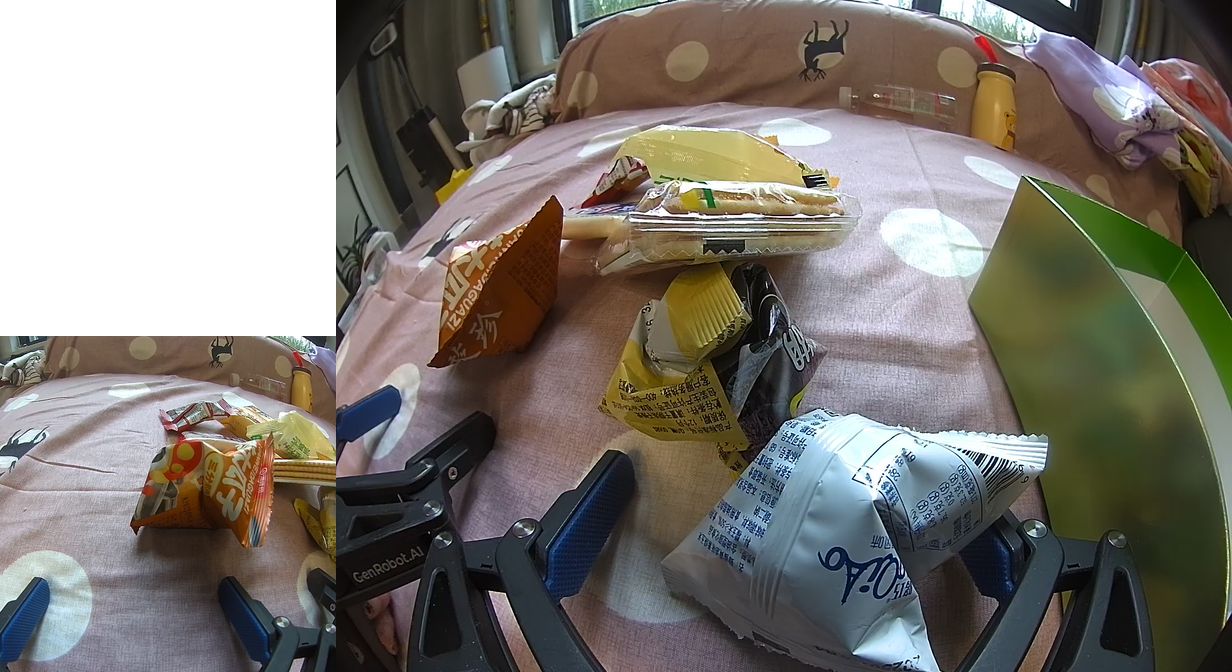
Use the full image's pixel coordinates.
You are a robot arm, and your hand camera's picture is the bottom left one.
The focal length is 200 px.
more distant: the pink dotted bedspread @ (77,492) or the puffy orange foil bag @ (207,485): the pink dotted bedspread
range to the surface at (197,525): 5 inches
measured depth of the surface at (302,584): 4 inches
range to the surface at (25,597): 3 inches
